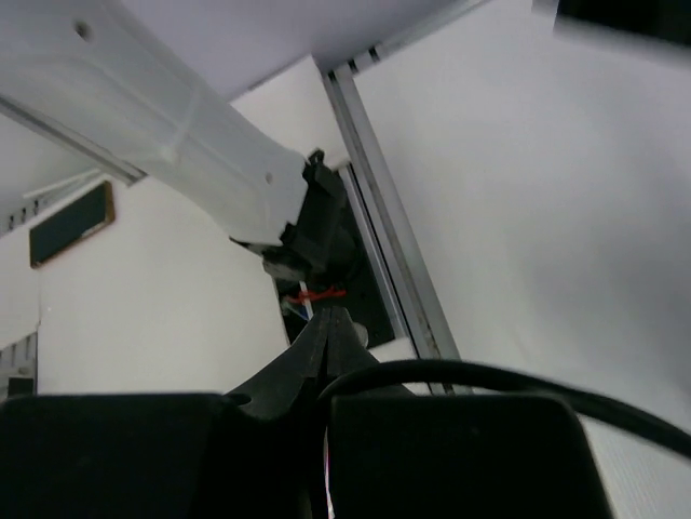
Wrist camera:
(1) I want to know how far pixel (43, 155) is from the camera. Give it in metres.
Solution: Around 0.640 metres.
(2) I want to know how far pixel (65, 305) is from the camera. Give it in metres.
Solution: Around 0.596 metres.
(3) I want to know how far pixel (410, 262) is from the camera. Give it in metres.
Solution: Around 0.408 metres.
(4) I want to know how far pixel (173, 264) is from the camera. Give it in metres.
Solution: Around 0.536 metres.
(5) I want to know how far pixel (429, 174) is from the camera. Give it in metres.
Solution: Around 0.429 metres.
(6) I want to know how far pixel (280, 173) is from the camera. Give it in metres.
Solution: Around 0.282 metres.
